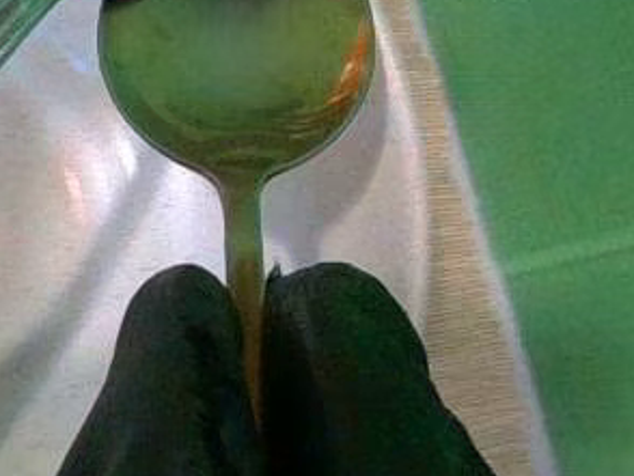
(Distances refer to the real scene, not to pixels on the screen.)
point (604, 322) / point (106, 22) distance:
13.6 centimetres
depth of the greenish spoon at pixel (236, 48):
13.0 centimetres
